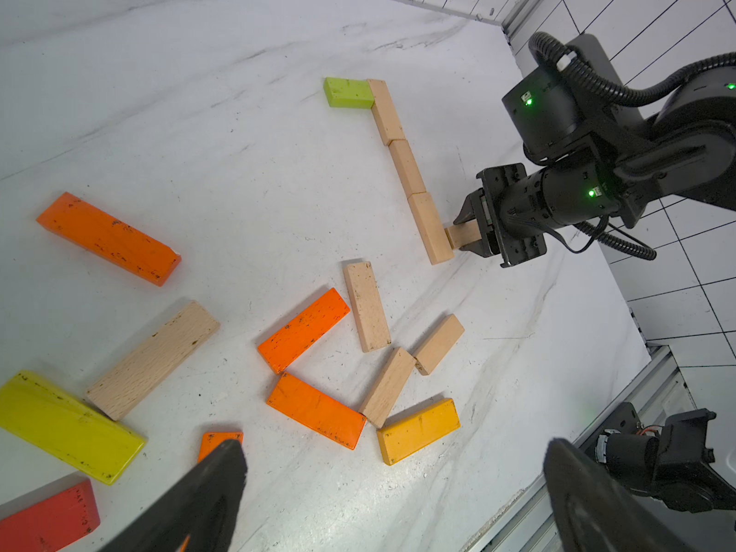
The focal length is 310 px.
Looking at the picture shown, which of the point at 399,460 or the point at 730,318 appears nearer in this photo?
the point at 399,460

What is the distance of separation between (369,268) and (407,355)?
0.316 feet

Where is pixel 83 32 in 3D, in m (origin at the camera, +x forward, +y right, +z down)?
(0.304, -0.263, -0.212)

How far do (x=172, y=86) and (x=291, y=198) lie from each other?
0.503 feet

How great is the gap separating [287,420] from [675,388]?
2.272 feet

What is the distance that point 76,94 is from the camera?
28.7 cm

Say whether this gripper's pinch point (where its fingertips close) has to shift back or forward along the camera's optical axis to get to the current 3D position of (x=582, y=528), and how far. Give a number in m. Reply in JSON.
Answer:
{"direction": "back", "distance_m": 0.023}

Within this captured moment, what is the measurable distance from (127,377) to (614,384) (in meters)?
0.627

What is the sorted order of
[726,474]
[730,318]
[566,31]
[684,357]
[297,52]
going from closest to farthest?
[726,474]
[297,52]
[730,318]
[684,357]
[566,31]

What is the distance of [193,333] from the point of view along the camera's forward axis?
260 millimetres

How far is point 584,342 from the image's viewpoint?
474mm

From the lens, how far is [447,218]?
16.83 inches

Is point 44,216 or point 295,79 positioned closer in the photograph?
point 44,216

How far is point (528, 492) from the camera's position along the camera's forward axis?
358mm

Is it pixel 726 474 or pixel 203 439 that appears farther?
pixel 726 474

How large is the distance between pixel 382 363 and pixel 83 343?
9.76 inches

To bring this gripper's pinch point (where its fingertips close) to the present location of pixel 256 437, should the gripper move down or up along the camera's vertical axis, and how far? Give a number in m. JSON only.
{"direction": "down", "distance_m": 0.078}

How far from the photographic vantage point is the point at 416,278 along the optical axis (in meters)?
0.379

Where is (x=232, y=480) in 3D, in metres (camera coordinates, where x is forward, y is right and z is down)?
(0.092, -0.039, 0.056)

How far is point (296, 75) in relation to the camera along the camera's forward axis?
0.389m

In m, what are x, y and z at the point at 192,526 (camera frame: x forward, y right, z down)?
(0.076, -0.041, 0.056)

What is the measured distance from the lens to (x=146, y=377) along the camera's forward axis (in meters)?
0.241

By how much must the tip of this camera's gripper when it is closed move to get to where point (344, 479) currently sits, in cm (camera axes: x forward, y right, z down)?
(19.1, -2.6, 12.5)

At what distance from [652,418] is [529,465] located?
11.82 inches

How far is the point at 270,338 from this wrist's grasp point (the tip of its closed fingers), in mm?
208

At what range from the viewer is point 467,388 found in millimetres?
364

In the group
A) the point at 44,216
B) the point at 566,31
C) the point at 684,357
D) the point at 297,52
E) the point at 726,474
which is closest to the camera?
the point at 44,216
